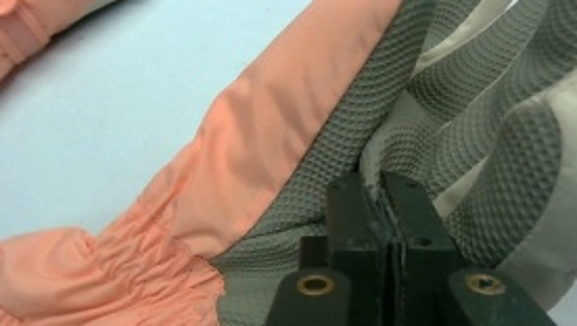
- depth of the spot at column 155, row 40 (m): 0.246
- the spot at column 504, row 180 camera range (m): 0.074
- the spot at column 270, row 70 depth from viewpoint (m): 0.121
